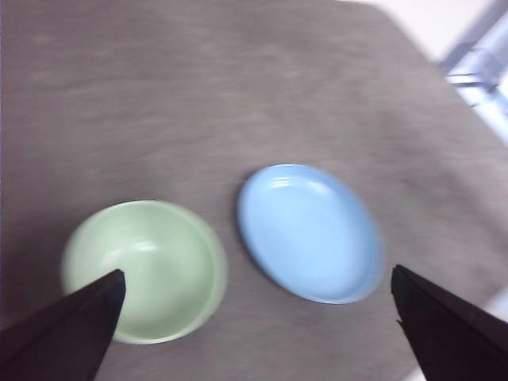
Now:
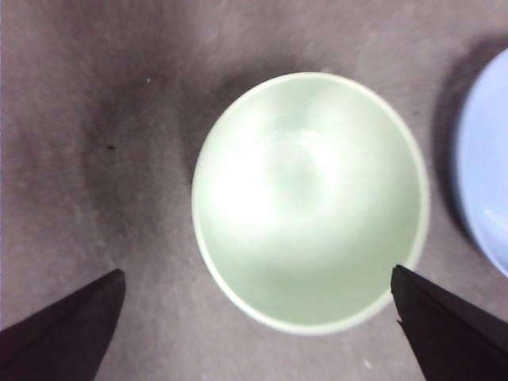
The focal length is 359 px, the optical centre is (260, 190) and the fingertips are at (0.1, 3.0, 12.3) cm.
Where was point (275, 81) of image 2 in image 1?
[112, 208]
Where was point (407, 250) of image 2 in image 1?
[210, 291]
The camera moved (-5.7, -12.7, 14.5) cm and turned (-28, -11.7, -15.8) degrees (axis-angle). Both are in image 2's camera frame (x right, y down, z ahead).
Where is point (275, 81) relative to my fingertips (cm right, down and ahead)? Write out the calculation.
Same point in image 1: (112, 208)
Lens distortion: small
Without the rotation = (112, 208) rotated by (28, 11.7, 15.8) degrees = (206, -7)
Parallax in y = -7 - 81 = -88 px
Pixels from centre = -7 - 190 = -197 px
Depth = (focal length * move down - pixels from centre * move ahead) / parallax = (359 * (-12.7) - (-197) * 14.5) / (-88) = (-4559.3 - (-2856.5)) / (-88) = -1702.8 / (-88) = 19.3 cm
Right of the camera = (x - centre x) * depth / focal length = (275 - 260) * 19.3 / 359 = 0.8 cm
Down from the camera = (y - centre y) * depth / focal length = (81 - 190) * 19.3 / 359 = -5.9 cm
Offset = (right, down, depth) - fingertips = (0.8, -5.9, 19.3) - (0.1, 3.0, 12.3) = (0.7, -8.9, 7.0) cm
Between the fingers? no
